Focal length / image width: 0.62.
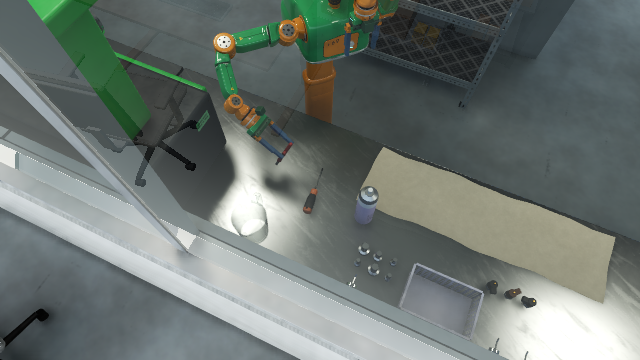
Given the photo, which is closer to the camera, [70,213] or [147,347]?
[70,213]

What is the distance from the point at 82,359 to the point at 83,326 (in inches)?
6.52

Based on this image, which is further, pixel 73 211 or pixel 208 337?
pixel 208 337

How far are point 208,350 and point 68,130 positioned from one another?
186.8cm

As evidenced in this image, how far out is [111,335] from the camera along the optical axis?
214.5cm

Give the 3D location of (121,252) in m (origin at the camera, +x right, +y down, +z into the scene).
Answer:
(-0.610, 0.223, 1.246)

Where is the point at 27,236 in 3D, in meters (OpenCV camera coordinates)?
(-1.725, 0.333, 2.390)

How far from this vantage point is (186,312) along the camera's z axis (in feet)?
7.223

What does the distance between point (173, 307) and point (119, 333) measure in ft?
0.970

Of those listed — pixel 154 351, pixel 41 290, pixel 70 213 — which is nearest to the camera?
pixel 70 213

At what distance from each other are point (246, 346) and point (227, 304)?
1.114 m

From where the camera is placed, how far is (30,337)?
84.13 inches

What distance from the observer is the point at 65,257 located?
2.335 m

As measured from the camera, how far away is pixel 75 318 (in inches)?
85.93

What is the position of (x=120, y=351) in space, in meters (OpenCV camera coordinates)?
(-1.038, 0.893, 2.110)

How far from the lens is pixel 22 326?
207.6 centimetres

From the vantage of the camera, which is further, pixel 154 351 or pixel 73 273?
pixel 73 273

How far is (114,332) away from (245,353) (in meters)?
0.711

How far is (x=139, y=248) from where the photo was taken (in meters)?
1.014

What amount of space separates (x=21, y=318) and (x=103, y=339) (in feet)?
1.564

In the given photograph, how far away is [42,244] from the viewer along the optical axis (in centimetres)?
236.9

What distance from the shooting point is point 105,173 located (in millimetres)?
650

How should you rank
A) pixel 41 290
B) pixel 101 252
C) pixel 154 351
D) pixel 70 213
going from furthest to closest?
pixel 41 290 → pixel 154 351 → pixel 101 252 → pixel 70 213
